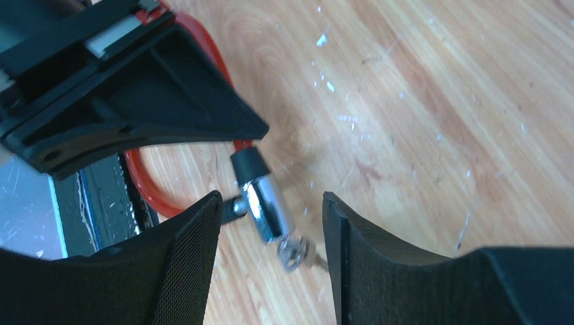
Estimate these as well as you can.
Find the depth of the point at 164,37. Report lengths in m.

I'd say 0.155 meters.

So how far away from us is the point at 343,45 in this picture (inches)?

It's roughly 9.1 inches from the lens.

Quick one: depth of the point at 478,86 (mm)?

Approximately 189 millimeters.

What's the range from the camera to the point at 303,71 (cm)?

Roughly 24.4 centimeters from the viewpoint.

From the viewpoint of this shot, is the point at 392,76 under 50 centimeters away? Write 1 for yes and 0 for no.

1

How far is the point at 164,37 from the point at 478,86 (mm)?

It comes to 195 millimeters.

